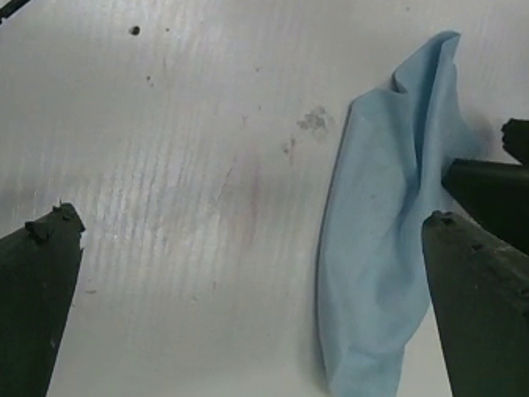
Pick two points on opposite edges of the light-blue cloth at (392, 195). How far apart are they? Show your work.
True size ≈ 15.0 cm
Edges: (331, 392), (443, 34)
Apparent size = √((443 − 331)² + (392 − 34)²) = 375 px
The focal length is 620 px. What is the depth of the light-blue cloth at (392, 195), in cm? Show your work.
Distance from the camera = focal length × true size / apparent size = 620 × 15.0 / 375 = 24.8 cm
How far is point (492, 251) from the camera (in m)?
0.112
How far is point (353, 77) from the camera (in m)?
0.227
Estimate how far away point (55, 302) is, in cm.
13.2
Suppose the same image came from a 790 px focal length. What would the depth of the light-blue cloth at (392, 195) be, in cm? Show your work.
Distance from the camera = focal length × true size / apparent size = 790 × 15.0 / 375 = 31.6 cm
